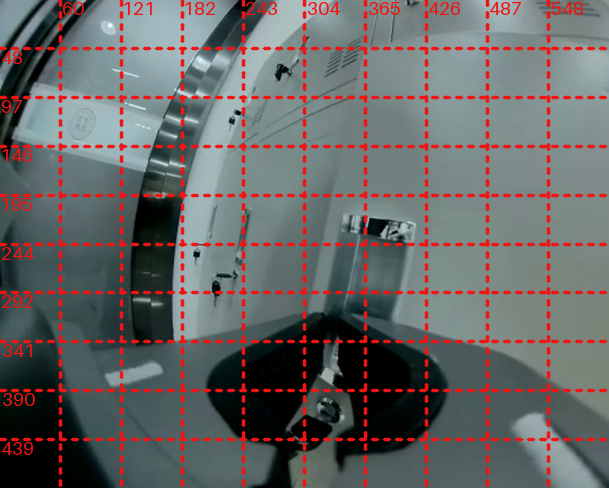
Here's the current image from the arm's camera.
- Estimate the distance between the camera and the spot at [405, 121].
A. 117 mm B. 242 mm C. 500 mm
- A
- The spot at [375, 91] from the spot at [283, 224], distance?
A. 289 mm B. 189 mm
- B
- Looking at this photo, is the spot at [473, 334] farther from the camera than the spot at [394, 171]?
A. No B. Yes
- A
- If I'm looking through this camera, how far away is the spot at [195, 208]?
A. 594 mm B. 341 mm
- A
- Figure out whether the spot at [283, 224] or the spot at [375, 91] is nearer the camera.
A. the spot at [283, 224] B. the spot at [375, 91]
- B
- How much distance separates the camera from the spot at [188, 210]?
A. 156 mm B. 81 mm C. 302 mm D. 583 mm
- D
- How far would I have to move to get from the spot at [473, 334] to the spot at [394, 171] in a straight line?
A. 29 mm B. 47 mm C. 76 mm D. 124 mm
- D
